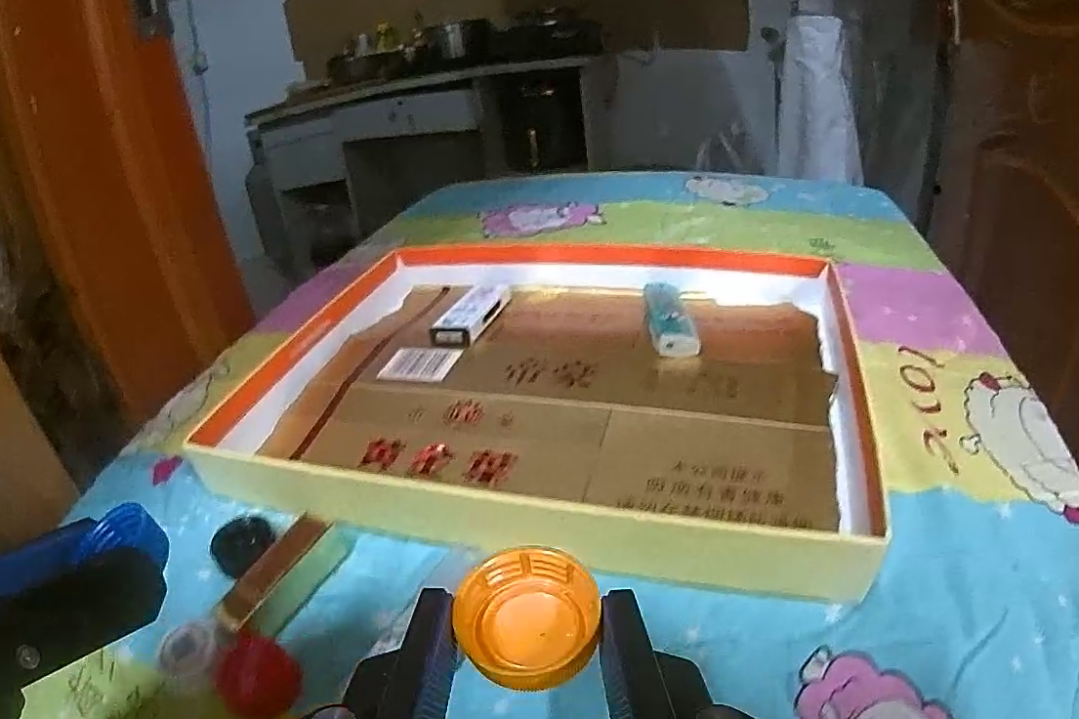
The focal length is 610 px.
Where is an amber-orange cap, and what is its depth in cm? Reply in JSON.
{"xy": [526, 617], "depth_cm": 11.6}
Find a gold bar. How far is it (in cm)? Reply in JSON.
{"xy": [280, 573], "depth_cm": 21.2}
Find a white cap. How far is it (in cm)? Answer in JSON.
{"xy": [189, 647], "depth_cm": 19.2}
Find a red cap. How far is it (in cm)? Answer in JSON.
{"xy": [258, 676], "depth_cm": 18.1}
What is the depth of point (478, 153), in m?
1.761
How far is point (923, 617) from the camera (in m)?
0.174
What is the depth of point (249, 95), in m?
2.162
